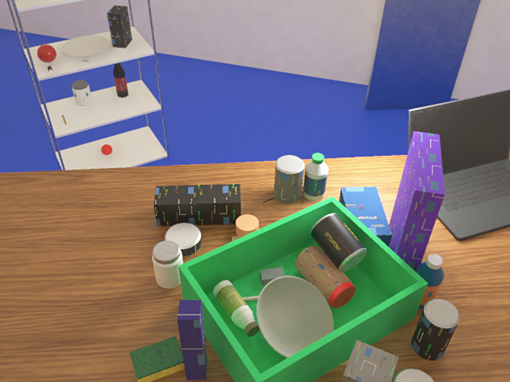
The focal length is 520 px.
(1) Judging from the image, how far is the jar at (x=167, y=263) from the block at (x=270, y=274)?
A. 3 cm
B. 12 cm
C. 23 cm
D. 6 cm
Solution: C.
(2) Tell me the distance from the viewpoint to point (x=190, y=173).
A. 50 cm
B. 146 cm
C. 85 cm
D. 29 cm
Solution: B.
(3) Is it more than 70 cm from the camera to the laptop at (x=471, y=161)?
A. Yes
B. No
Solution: A.
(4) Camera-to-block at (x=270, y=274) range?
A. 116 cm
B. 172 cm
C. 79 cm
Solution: A.
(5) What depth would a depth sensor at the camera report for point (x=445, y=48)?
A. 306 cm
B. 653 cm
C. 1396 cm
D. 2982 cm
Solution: A.
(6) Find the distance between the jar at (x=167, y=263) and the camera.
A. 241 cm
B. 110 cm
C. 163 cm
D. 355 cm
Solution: B.
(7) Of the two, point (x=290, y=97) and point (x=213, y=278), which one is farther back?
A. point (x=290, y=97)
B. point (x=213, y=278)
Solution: A.
